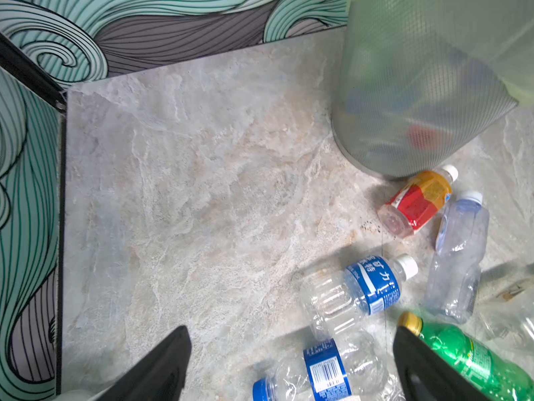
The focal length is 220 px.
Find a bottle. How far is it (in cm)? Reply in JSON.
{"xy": [462, 238], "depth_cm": 32.5}
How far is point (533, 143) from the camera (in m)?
0.412
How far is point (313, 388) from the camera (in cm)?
26.4
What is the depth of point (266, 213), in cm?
36.5
